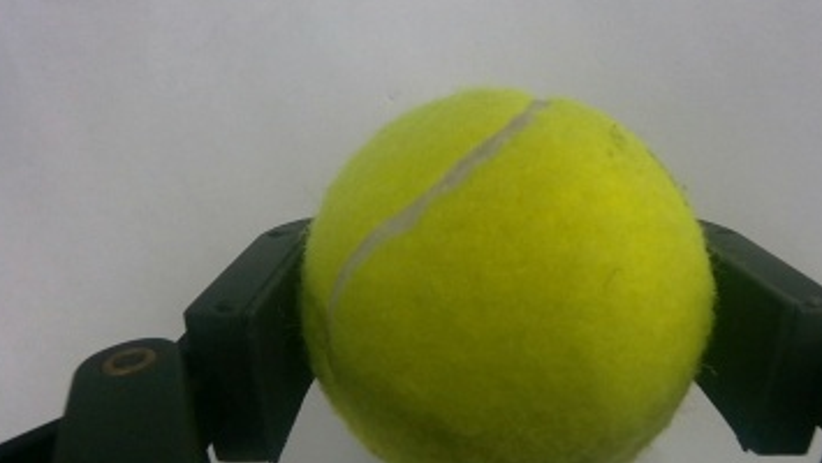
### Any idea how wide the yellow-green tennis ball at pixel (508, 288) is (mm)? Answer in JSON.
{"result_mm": 64}

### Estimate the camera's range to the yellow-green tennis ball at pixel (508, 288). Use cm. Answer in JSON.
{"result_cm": 6.7}

